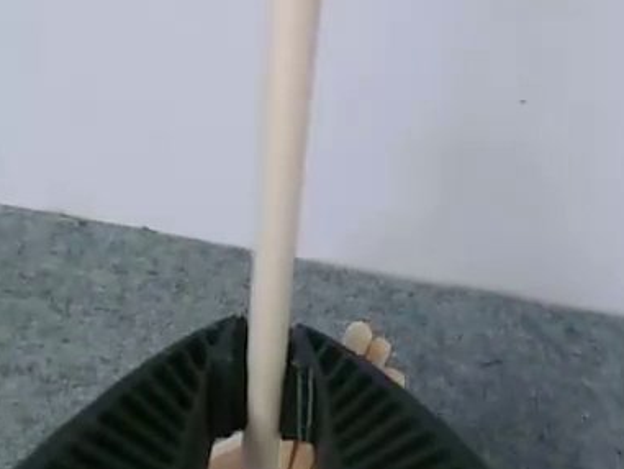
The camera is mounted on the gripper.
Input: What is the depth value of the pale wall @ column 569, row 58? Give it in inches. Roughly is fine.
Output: About 12 in from the camera.
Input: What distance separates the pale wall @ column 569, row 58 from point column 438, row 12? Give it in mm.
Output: Just about 57 mm.
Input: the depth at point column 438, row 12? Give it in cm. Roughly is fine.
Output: Roughly 28 cm.
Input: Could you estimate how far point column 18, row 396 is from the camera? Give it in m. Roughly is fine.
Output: About 0.33 m.
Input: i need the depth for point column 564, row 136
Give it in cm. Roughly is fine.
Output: Somewhere near 33 cm.
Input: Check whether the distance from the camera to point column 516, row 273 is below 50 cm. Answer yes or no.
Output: Yes.
